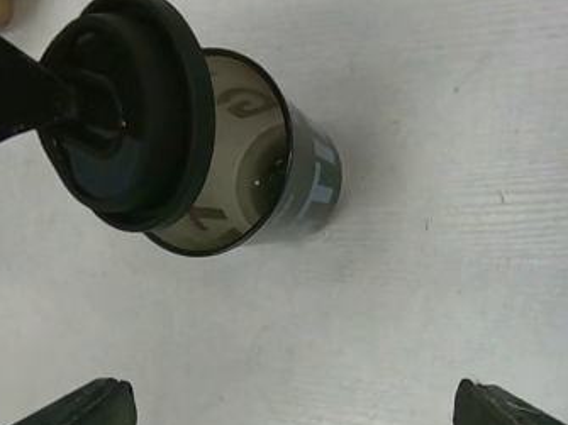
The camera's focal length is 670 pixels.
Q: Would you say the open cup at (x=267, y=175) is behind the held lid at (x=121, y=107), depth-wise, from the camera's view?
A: yes
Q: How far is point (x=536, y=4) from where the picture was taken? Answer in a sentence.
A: It's 12.7 in away.
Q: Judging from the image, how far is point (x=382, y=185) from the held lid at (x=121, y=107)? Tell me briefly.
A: Around 6.0 in, point to point.
